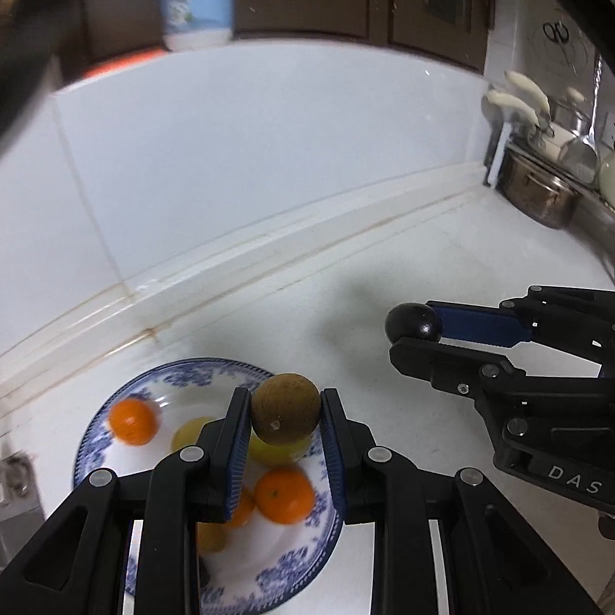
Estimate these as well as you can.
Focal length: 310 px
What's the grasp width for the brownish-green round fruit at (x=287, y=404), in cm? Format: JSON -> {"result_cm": 2.6}
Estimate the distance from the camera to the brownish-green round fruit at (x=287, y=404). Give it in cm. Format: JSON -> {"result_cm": 10.7}
